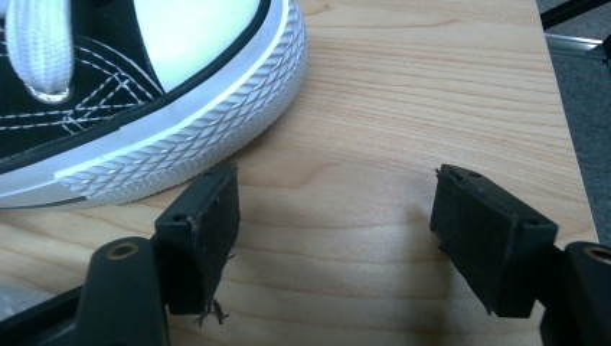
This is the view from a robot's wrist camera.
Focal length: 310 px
The photo places the spot at (98, 215) at a depth of 11 centimeters.
Comparing the spot at (206, 39) with the spot at (538, 179), the nearer to the camera is the spot at (206, 39).
Seen from the camera, the spot at (114, 206) lies at a depth of 11 centimeters.
The spot at (216, 80) is at a depth of 8 centimeters.
The camera is separated from the spot at (363, 144) by 12 centimeters.
The spot at (363, 144) and the spot at (179, 154) sit about 7 centimeters from each other.
Relative to the camera, the spot at (179, 154) sits at a depth of 9 centimeters.
